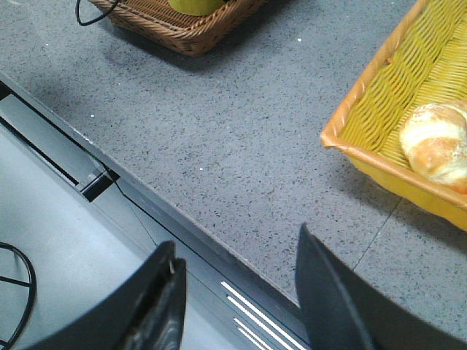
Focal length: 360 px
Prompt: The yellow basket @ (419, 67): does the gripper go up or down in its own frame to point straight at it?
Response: Up.

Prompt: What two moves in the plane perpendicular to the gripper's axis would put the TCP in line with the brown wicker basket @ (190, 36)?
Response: 5.2 centimetres left and 6.6 centimetres up.

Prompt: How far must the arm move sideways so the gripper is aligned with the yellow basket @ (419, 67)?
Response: 20.6 centimetres right.

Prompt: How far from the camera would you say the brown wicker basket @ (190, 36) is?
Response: 41.4 centimetres.

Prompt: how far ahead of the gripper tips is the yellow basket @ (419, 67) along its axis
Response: 32.5 centimetres.

